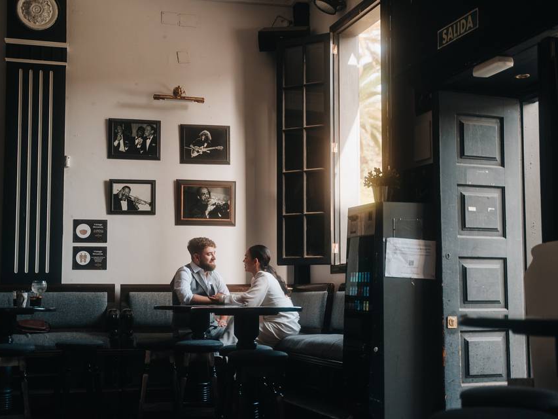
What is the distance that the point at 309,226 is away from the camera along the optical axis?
6900 millimetres

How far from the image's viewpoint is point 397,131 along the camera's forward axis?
17.3 ft

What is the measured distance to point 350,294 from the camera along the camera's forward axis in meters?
4.79

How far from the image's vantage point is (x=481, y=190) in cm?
482

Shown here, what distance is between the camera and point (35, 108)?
22.9 feet

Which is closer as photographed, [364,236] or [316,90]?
[364,236]

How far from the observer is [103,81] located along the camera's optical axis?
7.28 meters

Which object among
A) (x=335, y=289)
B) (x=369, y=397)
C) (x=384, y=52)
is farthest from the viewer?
(x=335, y=289)

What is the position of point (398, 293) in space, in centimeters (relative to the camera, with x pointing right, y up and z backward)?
(76, -54, -452)

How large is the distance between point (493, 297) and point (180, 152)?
3.79 m

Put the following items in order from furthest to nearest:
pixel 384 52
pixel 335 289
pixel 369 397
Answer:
pixel 335 289
pixel 384 52
pixel 369 397

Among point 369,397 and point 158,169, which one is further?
point 158,169

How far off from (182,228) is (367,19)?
2.77m

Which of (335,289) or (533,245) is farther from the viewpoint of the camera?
(335,289)

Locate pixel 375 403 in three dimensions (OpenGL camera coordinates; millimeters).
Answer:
(601, -1211, -4413)

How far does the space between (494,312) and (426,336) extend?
526 mm

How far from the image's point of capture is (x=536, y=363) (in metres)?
3.16

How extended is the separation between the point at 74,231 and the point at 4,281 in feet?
2.63

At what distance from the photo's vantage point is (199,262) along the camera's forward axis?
6053 millimetres

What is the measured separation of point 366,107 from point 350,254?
5.49 metres

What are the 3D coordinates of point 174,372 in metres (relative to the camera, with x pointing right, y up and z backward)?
(-0.80, -1.26, -5.45)

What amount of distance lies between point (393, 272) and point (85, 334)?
3182mm

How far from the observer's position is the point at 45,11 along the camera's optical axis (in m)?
7.06
